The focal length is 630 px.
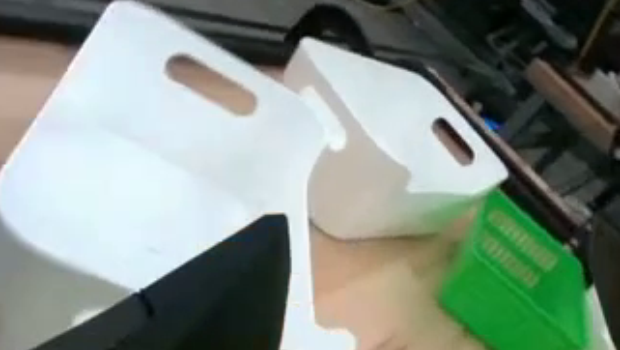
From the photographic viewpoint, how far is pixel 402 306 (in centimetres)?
44.4

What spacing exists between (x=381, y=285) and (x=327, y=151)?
10.2 centimetres

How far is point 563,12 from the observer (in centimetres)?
394.0

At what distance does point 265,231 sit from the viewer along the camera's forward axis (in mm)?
98

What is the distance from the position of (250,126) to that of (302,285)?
0.125m

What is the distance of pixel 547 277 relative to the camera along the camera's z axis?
0.566 metres

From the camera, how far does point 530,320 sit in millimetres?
446

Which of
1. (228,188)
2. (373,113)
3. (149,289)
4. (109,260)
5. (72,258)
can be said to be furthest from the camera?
(373,113)

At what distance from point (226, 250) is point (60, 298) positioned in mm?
143

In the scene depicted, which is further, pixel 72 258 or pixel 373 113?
pixel 373 113

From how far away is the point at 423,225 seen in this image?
0.517 m

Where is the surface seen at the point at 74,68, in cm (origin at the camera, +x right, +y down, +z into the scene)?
(-9.9, -4.5, 27.4)

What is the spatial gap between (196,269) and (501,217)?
531 millimetres

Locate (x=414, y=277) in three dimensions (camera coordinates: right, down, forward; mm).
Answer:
(82, 79, 485)

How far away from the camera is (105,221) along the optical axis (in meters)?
0.332

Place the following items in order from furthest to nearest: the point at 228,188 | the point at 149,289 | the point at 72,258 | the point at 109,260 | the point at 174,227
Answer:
the point at 228,188, the point at 174,227, the point at 109,260, the point at 72,258, the point at 149,289

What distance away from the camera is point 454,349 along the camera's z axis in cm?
44.6

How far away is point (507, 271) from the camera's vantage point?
0.579 metres

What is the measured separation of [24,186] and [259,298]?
0.156 m

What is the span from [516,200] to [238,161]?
0.474 m

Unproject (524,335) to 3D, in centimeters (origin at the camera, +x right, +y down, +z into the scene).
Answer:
(15.8, 11.8, 45.3)

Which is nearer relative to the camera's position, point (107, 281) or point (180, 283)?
point (180, 283)

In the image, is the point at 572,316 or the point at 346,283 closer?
the point at 346,283
